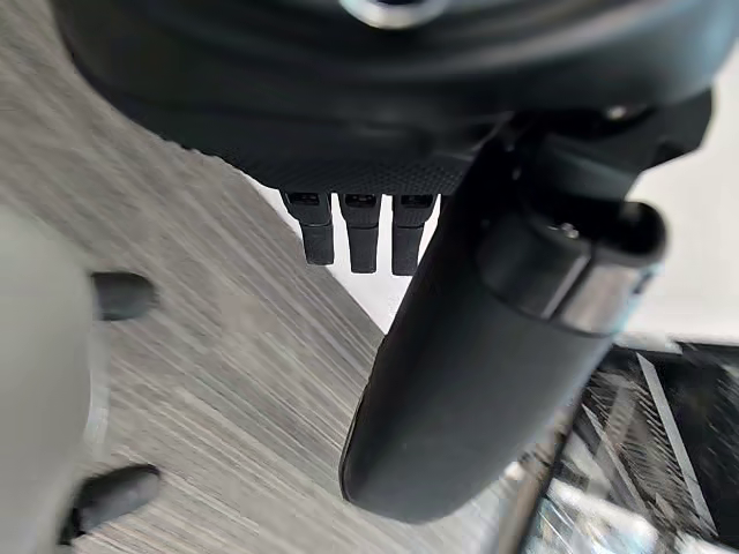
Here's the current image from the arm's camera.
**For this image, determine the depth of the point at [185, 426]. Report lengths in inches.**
23 inches, roughly.

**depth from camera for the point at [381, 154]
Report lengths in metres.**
About 0.06 metres.

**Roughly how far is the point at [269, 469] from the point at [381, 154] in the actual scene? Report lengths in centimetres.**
They're about 73 centimetres apart.

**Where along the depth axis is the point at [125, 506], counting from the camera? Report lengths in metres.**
Roughly 0.53 metres.

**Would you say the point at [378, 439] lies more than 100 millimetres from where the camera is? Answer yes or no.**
no

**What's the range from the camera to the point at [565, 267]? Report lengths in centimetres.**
5 centimetres.

